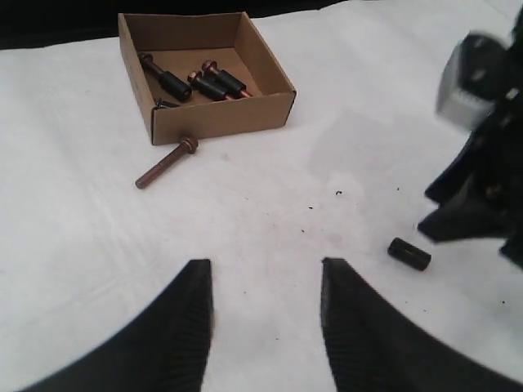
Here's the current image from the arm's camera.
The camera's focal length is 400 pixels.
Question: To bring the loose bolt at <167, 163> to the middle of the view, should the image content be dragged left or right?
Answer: Right.

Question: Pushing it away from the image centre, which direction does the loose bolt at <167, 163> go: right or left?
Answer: Left.

